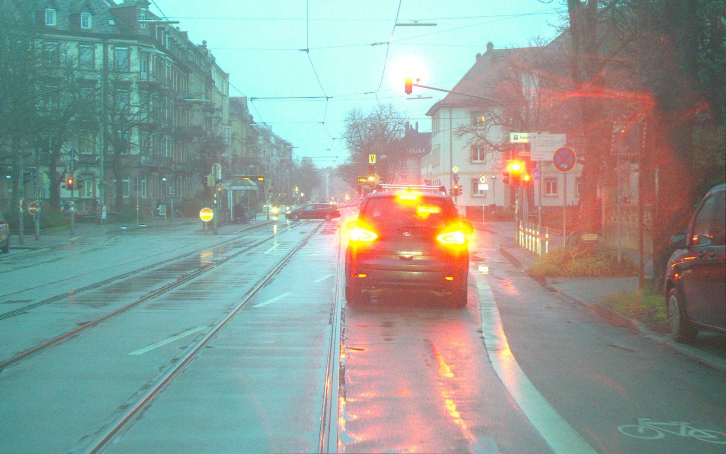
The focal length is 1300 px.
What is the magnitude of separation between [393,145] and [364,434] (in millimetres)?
53436

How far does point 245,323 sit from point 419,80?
33.1m

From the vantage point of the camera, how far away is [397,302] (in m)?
19.1

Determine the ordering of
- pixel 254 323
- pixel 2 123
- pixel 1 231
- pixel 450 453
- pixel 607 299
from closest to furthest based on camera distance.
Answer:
pixel 450 453, pixel 254 323, pixel 607 299, pixel 1 231, pixel 2 123

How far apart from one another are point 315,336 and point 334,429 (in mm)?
5970

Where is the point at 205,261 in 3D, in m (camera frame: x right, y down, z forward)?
(-7.29, 1.83, 60.95)

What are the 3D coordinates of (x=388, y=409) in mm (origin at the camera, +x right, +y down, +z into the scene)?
(211, 1399, 9769)

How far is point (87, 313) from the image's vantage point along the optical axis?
59.4 feet

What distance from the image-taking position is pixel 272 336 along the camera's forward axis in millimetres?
14722

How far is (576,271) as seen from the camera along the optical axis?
90.9 ft

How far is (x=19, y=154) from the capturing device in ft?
257

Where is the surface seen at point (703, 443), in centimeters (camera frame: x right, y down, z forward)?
(234, 150, 882)

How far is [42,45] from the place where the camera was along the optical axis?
233 ft

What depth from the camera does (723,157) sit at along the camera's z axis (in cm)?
2936

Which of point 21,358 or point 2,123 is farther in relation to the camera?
point 2,123

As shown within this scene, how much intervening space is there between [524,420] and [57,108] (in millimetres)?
63787

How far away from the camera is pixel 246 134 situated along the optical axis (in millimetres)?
60928

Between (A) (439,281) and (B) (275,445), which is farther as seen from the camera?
(A) (439,281)

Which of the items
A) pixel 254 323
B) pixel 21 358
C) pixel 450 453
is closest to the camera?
pixel 450 453

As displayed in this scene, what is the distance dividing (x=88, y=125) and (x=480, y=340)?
224 feet

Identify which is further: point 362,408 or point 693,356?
point 693,356

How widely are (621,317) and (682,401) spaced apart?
7804 millimetres

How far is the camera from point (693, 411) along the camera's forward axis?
408 inches
